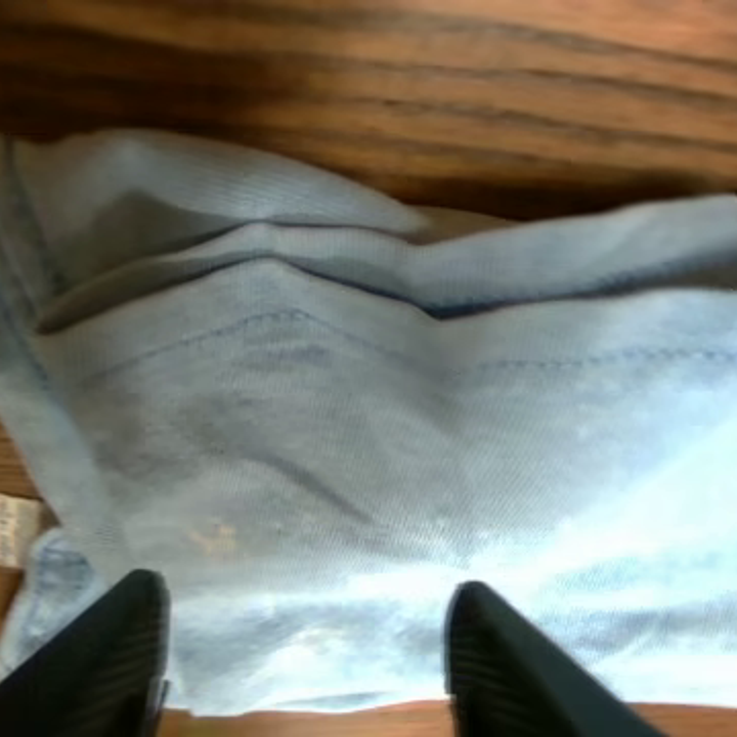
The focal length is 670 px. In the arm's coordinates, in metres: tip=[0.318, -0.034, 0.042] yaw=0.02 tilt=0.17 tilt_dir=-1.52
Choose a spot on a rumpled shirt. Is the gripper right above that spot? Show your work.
Rumpled shirt: at (432, 410)
Going straight down, the gripper lands at: (306, 424)
Error right in the image ~ 0.024 m
Error up in the image ~ 0.002 m
Image right, in the arm's axes = (cos(yaw), sin(yaw)) = (cos(0.02), sin(0.02)) = (1.000, 0.020)
Image up, in the arm's axes = (-sin(yaw), cos(yaw)) = (-0.020, 1.000)
Move = error right * image right + error up * image up = 0.024 * (1.000, 0.020) + 0.002 * (-0.020, 1.000) = (0.024, 0.002) m
New position = tip + move = (0.318, -0.034) + (0.024, 0.002) = (0.342, -0.032) m
Length of the move = sqrt(0.024**2 + 0.002**2) = 0.024 m
Lined up (within 0.02 m)? 0.024 >= 0.02, so no
